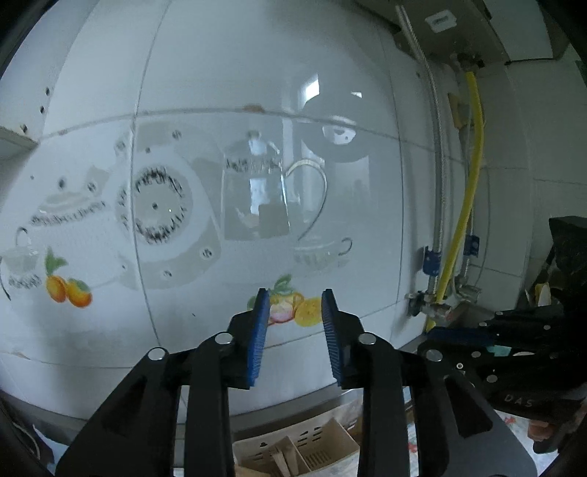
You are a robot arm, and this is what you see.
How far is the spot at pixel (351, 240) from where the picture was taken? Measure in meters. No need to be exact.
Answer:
0.26 meters
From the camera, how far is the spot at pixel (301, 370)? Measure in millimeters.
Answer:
261 millimeters
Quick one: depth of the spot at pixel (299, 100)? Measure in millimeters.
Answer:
212 millimeters
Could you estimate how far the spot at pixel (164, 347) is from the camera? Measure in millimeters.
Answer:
183 millimeters
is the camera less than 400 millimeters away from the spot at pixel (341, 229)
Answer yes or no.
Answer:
Yes
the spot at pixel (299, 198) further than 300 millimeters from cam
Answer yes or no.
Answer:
No
